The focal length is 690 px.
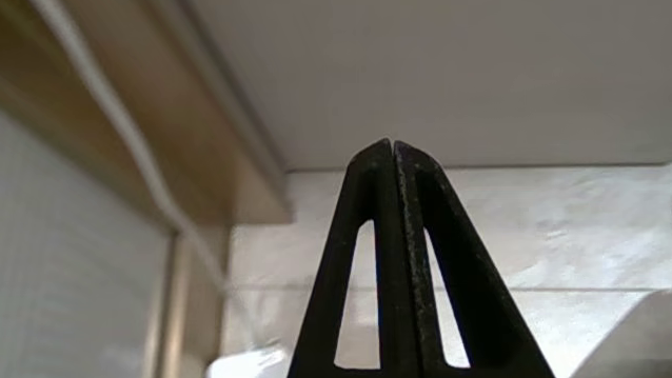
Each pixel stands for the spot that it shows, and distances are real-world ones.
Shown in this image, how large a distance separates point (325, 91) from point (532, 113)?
6.97 inches

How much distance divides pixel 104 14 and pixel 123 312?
0.839ft

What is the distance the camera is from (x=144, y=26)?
396mm

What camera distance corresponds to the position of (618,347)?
63.8 centimetres

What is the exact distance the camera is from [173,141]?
0.535 m

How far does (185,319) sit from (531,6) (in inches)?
15.72

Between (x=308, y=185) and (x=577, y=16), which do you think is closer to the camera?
(x=577, y=16)

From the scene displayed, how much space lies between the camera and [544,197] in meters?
0.695

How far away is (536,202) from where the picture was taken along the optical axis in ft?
2.276

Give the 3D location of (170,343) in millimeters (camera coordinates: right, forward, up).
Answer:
(-150, 606, -139)

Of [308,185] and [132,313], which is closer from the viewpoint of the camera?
[132,313]

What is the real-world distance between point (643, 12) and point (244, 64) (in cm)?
27.9

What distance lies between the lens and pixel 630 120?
58.1cm

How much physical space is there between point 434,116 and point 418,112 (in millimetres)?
17

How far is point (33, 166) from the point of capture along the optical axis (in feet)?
1.357

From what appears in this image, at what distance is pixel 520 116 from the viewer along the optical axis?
1.918 feet

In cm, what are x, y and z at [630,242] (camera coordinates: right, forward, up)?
(28.8, 66.8, -5.3)

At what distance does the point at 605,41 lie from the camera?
18.43 inches

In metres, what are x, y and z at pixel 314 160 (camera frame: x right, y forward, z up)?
(-0.024, 0.702, 0.029)

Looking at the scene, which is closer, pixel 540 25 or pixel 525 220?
pixel 540 25
